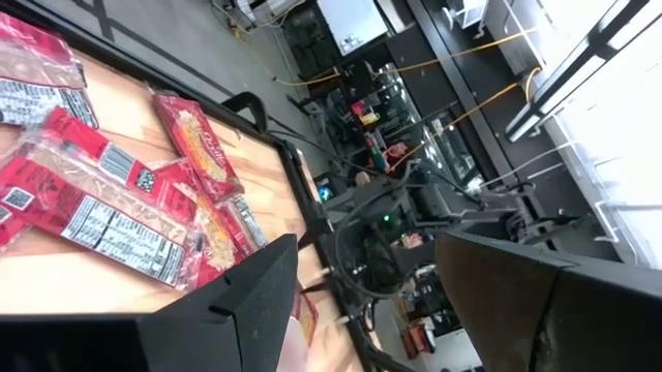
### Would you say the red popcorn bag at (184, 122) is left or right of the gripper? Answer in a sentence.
To bring the tool in line with the red popcorn bag at (184, 122), nudge it left.

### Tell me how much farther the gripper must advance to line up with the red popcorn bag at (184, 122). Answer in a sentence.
The approach depth from the fingertips to the red popcorn bag at (184, 122) is about 376 millimeters.

